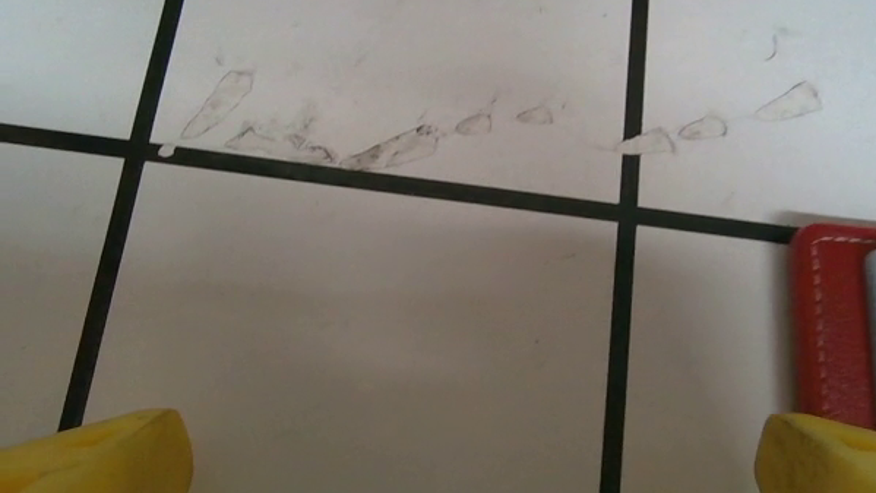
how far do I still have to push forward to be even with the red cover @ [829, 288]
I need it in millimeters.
about 28 mm
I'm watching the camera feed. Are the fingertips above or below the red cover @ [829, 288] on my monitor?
below
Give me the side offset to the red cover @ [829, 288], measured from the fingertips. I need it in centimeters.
right by 7.0 cm
